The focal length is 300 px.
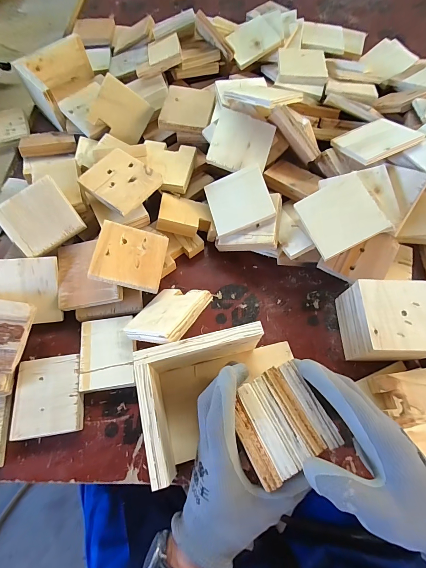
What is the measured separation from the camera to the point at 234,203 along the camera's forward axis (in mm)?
449

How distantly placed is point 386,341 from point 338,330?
0.274 feet

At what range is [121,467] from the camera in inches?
13.69

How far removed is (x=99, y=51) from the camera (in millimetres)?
697

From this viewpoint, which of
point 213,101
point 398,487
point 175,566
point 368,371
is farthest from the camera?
point 213,101

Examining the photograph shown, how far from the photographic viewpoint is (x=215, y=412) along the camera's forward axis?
0.881 ft

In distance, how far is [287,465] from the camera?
10.40 inches

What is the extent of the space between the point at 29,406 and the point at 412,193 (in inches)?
22.34

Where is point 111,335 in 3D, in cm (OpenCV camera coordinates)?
(-13.5, 6.8, 39.5)

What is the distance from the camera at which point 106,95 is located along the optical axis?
1.645 feet

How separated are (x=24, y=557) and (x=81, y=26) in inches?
52.97

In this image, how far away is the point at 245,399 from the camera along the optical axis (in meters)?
0.286

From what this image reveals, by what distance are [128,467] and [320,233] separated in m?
0.375

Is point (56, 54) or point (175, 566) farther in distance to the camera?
point (56, 54)

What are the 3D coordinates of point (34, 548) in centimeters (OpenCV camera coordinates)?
(-47.8, 70.7, 79.7)

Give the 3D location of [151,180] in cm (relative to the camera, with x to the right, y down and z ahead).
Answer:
(-8.8, -14.7, 42.5)

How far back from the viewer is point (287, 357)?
1.293ft

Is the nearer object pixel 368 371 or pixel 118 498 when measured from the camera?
pixel 368 371

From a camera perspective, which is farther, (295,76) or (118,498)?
(295,76)

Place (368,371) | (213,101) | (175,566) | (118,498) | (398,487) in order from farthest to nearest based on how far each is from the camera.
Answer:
(213,101) > (118,498) > (368,371) > (175,566) > (398,487)

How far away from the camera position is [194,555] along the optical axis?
10.15 inches

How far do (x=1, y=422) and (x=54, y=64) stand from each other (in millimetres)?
635

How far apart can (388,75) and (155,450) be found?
2.567 ft
